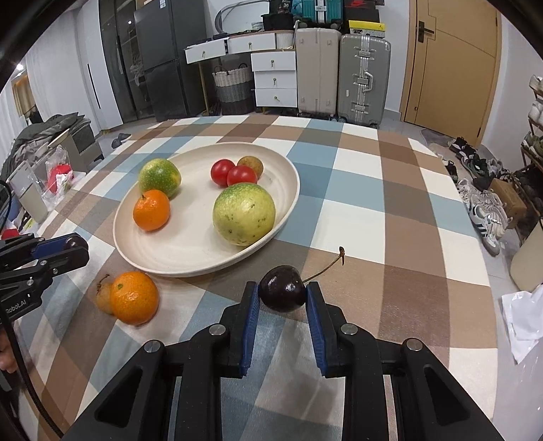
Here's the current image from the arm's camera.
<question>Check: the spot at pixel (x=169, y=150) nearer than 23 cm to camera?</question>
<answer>No</answer>
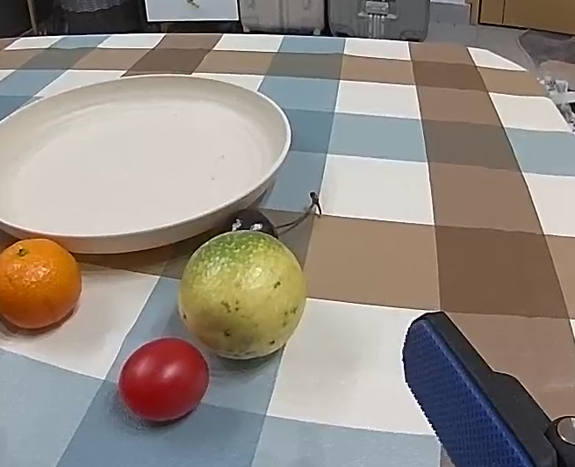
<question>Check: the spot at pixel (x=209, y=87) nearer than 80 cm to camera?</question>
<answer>Yes</answer>
